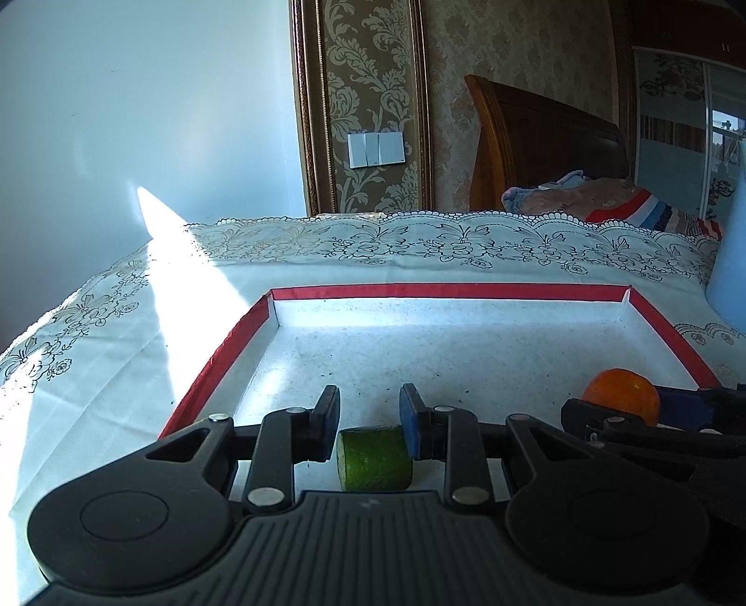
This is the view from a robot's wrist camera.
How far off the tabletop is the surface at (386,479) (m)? 0.024
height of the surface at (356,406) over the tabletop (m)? 0.000
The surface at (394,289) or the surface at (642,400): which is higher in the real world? surface at (642,400)
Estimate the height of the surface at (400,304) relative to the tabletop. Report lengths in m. 0.020
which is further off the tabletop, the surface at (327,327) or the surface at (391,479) surface at (391,479)
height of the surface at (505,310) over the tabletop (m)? 0.015
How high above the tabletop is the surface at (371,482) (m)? 0.023
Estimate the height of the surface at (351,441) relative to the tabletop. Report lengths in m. 0.033
